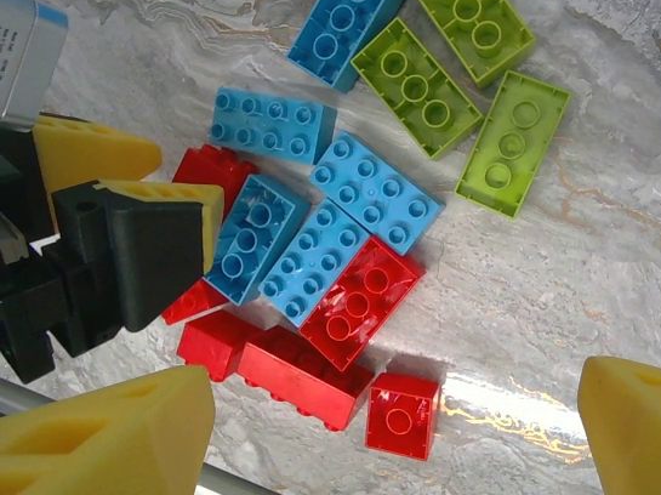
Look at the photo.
A gripper closing on the small square red brick needs an opening of about 0.033 m.
